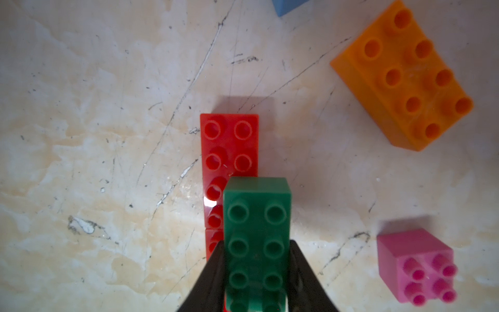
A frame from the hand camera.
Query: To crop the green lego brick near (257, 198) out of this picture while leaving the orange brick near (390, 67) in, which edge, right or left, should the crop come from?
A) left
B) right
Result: A
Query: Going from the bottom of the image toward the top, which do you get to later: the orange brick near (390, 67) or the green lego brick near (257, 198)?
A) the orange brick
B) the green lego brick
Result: A
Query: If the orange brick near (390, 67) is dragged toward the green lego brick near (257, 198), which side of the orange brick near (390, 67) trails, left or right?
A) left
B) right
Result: B
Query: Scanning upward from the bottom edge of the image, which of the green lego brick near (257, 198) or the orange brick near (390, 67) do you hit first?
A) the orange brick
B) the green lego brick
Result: B
